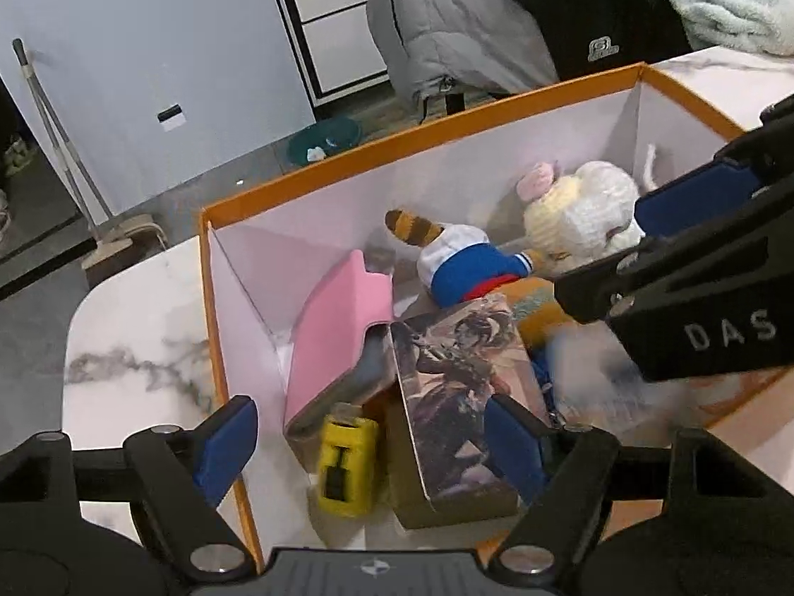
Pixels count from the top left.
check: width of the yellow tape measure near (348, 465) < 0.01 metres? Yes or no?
No
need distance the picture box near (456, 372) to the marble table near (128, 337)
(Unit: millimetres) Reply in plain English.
The straight-line distance between the picture box near (456, 372) and the marble table near (128, 337) is 288 millimetres.
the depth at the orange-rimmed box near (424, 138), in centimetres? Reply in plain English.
Seen from the camera, the orange-rimmed box near (424, 138) lies at a depth of 29.1 centimetres.
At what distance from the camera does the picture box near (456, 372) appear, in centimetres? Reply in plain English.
The picture box near (456, 372) is at a depth of 22.5 centimetres.
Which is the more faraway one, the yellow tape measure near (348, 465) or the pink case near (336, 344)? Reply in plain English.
When the yellow tape measure near (348, 465) and the pink case near (336, 344) are compared by camera distance, the farther is the pink case.
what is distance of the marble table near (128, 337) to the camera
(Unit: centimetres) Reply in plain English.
The z-distance from the camera to the marble table near (128, 337) is 39.2 centimetres.
